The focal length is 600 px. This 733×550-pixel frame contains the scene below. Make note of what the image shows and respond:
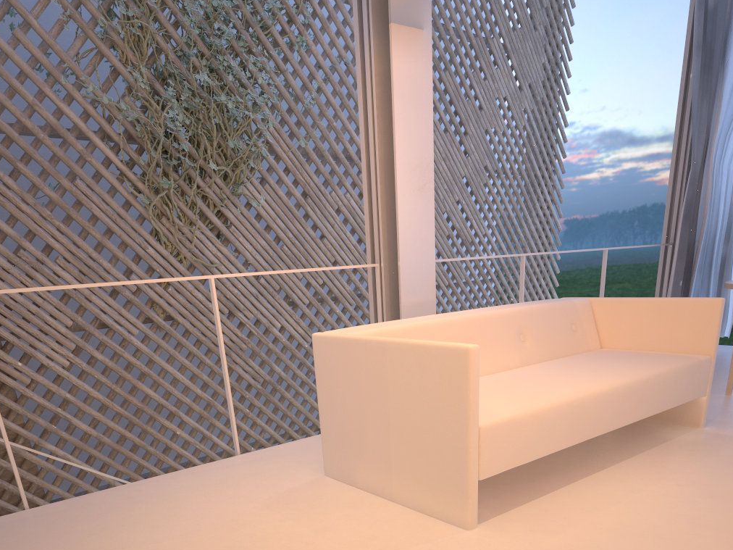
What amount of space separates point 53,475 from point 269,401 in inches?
68.8

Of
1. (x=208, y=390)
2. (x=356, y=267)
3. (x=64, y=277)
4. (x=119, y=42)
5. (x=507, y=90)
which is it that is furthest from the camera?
(x=507, y=90)

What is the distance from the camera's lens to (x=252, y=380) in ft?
11.1

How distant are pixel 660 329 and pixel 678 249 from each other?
1441mm

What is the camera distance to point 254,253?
11.4ft

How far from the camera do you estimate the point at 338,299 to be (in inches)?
154

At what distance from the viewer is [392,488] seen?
1.24 meters

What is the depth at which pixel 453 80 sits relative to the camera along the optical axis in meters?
4.68

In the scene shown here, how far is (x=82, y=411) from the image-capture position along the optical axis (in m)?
2.78

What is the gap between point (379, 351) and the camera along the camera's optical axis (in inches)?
49.0

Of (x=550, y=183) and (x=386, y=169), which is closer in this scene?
(x=386, y=169)

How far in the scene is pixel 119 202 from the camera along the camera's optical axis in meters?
4.41

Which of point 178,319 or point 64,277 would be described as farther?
point 178,319

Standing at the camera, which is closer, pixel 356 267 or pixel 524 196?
pixel 356 267

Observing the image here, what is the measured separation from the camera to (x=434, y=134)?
14.9 feet

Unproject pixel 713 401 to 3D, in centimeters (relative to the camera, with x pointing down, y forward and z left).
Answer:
(39, 196, -114)

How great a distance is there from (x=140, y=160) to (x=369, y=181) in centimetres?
145

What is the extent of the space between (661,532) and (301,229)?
2923 mm

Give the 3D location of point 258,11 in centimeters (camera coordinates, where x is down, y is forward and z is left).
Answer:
(-118, 360, 53)

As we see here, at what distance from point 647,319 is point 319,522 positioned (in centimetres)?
118

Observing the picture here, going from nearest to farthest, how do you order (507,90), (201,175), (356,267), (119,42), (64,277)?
(356,267), (64,277), (119,42), (201,175), (507,90)

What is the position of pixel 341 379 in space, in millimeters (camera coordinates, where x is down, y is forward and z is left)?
(220, 1356, 56)

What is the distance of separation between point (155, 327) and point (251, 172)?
3.24 ft
